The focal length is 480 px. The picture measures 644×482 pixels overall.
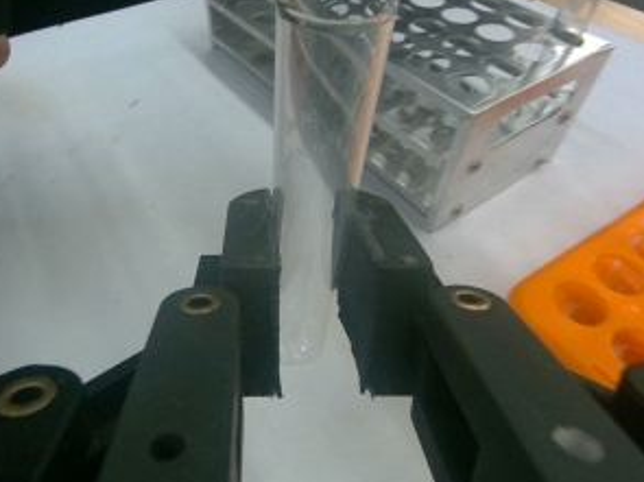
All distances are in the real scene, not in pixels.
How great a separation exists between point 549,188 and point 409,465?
0.18 metres

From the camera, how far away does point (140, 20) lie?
0.40 meters

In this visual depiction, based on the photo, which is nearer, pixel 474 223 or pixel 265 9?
pixel 474 223

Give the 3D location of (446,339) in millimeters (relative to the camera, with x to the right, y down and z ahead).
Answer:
(17, 14, 68)

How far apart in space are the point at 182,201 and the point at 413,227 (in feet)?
0.42

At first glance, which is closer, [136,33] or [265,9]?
[265,9]

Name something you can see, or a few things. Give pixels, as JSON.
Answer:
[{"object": "tube", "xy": [317, 138]}]

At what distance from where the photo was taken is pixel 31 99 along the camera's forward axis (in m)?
0.32

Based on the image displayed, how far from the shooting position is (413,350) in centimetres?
8.1

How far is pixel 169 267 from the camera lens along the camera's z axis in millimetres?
232

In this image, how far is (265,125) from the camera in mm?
310

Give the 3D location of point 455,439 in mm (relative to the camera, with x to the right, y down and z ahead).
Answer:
(18, 27, 68)

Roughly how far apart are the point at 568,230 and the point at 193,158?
0.21m

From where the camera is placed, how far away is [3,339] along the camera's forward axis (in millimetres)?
201

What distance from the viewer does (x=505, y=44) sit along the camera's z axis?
0.24 m

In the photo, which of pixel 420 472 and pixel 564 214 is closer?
pixel 420 472

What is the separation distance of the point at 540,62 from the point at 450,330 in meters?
0.20

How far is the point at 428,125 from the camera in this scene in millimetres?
227
